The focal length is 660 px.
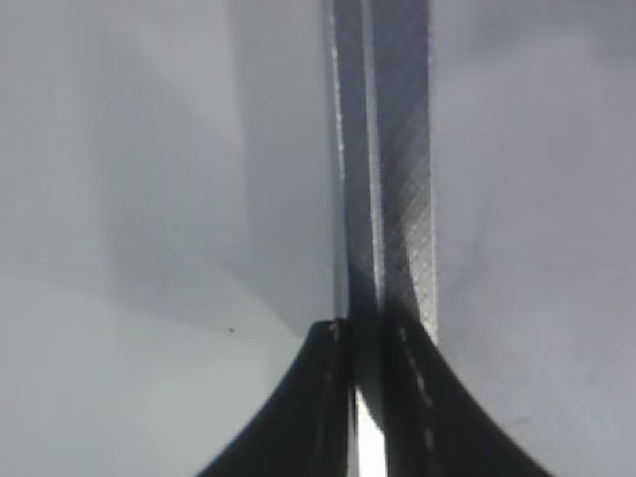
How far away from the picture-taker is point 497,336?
131mm

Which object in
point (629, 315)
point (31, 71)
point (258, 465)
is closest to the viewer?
point (258, 465)

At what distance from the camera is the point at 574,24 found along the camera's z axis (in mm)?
110

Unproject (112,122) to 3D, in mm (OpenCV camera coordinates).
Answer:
(-35, -20, 114)

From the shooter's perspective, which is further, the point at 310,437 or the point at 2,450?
the point at 2,450

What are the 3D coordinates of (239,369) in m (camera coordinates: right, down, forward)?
(-0.015, 0.025, 0.132)

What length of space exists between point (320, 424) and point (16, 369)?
0.072 meters

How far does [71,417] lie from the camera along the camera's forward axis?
0.134 meters

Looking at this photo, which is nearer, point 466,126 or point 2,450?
point 466,126

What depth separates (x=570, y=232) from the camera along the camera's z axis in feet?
0.406

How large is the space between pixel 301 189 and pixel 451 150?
0.028 meters

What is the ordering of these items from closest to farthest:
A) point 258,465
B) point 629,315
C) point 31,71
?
point 258,465 < point 31,71 < point 629,315

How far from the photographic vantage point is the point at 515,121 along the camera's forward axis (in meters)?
0.116

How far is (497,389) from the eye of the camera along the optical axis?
13.5 centimetres

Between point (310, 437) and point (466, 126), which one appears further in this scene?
point (466, 126)

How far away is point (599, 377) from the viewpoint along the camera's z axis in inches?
5.34

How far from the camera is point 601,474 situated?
14.4cm

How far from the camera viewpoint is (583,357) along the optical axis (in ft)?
0.438

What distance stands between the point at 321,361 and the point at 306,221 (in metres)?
0.031

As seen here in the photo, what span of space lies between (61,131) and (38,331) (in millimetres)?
38

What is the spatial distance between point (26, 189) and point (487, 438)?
0.284 ft

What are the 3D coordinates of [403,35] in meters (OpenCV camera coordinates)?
(0.015, -0.035, 0.111)
